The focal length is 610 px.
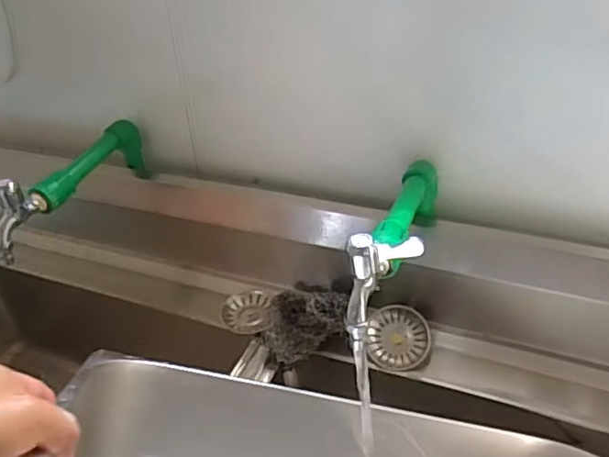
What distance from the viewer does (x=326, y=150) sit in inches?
30.05

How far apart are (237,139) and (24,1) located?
35.0cm

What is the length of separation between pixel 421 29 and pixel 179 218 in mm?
429

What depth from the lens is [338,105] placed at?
2.415 feet

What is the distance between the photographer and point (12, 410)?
0.29m

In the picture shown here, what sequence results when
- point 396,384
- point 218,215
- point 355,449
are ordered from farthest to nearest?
point 218,215 → point 396,384 → point 355,449

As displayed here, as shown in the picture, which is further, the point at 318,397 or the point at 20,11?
the point at 20,11

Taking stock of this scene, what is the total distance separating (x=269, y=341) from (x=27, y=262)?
0.42m

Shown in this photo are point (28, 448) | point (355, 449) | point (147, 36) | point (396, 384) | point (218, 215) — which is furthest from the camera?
point (218, 215)

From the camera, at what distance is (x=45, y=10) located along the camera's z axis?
31.94 inches

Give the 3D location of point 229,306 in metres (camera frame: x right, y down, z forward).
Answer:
(-0.096, 0.099, 0.782)

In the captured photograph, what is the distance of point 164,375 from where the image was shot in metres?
0.57

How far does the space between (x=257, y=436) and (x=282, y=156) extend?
350 millimetres

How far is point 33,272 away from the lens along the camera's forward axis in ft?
2.88

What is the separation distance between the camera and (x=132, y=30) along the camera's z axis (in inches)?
30.86

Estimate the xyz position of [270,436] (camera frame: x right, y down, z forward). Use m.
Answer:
(-0.033, 0.201, 0.591)

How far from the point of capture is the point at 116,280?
896mm

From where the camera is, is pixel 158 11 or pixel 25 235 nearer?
pixel 158 11

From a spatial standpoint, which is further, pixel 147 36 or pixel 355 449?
pixel 147 36

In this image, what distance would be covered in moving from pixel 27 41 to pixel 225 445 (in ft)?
2.06

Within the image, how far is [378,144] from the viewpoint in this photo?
73.5 centimetres

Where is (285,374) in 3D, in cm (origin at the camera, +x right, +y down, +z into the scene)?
(-2.3, 17.6, 73.7)

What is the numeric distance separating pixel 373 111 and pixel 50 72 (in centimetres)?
46.9
